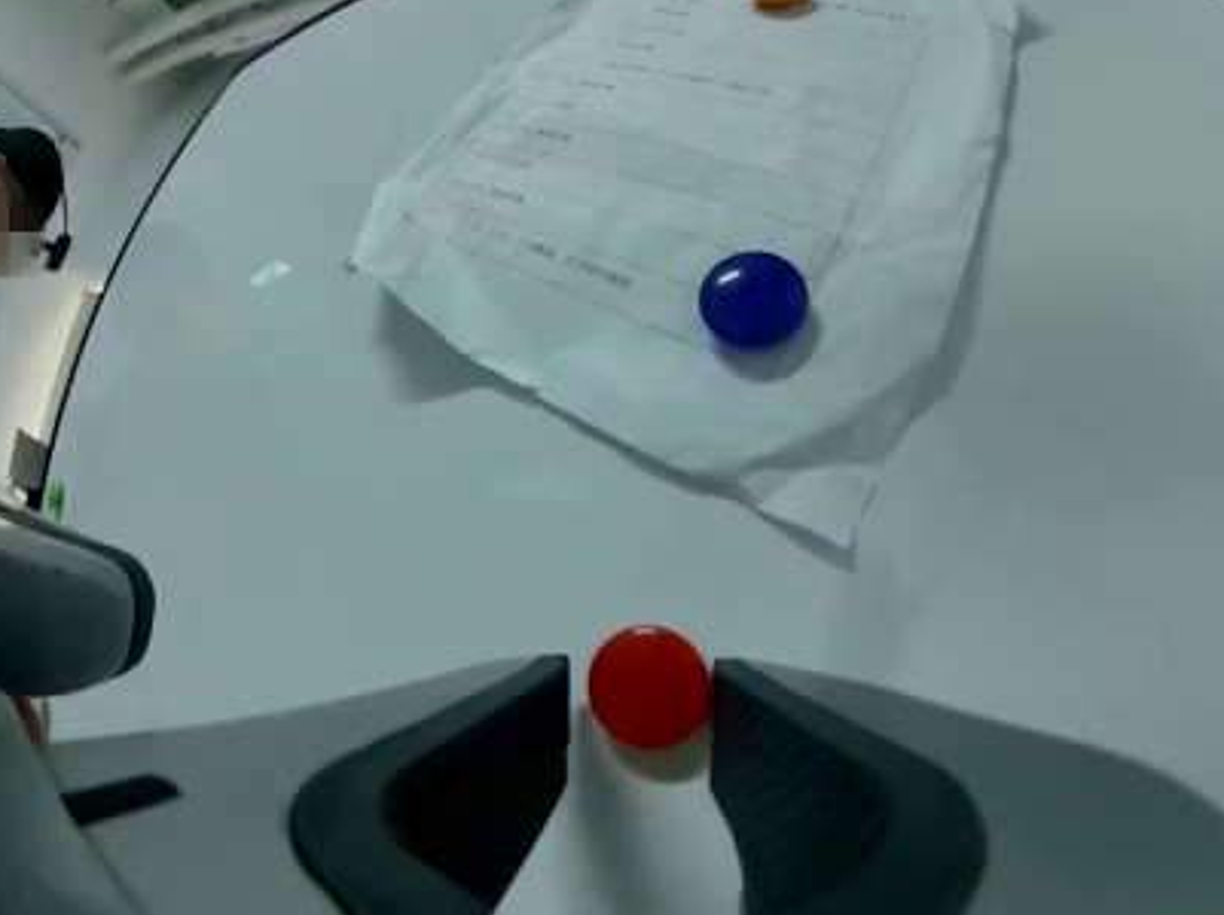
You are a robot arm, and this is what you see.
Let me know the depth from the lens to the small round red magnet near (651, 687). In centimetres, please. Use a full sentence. Measured from the camera, the small round red magnet near (651, 687) is 11.2 cm away.
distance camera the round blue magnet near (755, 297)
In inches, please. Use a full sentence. The round blue magnet near (755, 297) appears at a camera distance of 4.5 in.
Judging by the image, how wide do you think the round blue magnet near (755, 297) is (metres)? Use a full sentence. Side to side, the width of the round blue magnet near (755, 297) is about 0.028 m.
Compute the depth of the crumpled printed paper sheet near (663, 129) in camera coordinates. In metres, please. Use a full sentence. The range from the camera to the crumpled printed paper sheet near (663, 129) is 0.149 m.
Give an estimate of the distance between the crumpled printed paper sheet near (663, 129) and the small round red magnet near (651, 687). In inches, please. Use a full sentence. The straight-line distance between the crumpled printed paper sheet near (663, 129) and the small round red magnet near (651, 687) is 7.2 in.
